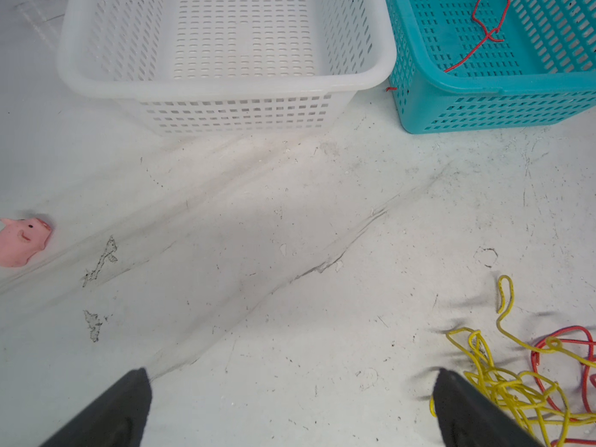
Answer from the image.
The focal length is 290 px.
**Question:** How far to the side of the end effector does the pink pig toy at x=17, y=243 lie? In centimetres, please.
**Answer:** left 23.7

**Question:** How far should the end effector advance along its axis to be level with the pink pig toy at x=17, y=243? In centimetres, please.
**Answer:** 15.9

